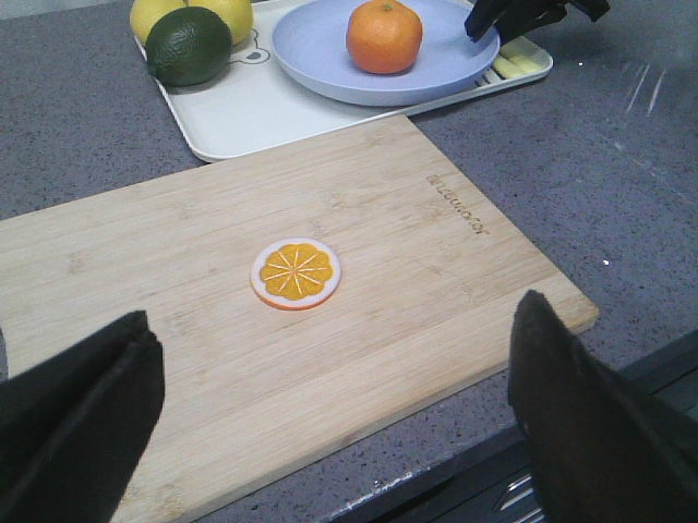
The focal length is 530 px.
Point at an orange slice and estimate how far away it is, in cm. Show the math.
Position in the image: (297, 272)
Edges: (251, 273), (340, 273)
Apparent span = 340 - 251 = 89 px
Real span ≈ 5.7 cm
Depth = focal length × real span / apparent span = 530 × 5.7 / 89 = 33.9 cm
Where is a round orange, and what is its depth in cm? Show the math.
Position in the image: (384, 29)
Edges: (346, 37), (421, 37)
Apparent span = 421 - 346 = 75 px
Real span ≈ 7.1 cm
Depth = focal length × real span / apparent span = 530 × 7.1 / 75 = 50.2 cm
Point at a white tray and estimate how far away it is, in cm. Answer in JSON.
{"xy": [251, 109], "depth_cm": 49.6}
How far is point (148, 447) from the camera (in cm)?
26.5
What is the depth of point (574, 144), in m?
0.464
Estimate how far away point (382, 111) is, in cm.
49.3
